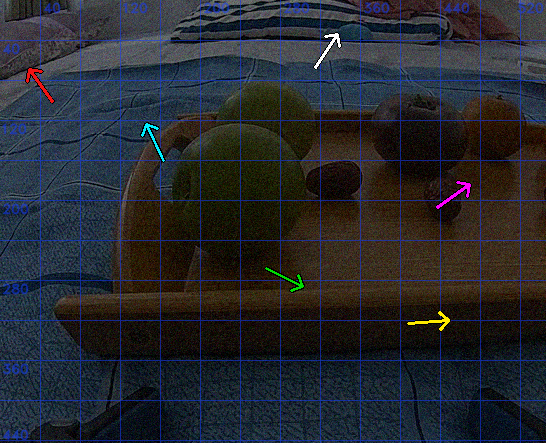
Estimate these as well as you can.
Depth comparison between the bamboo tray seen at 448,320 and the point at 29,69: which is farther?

point at 29,69

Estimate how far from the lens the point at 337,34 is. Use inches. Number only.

42.0

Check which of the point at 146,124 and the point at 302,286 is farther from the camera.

point at 146,124

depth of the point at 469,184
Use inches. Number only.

11.3

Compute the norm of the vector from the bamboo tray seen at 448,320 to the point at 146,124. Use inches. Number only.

13.5

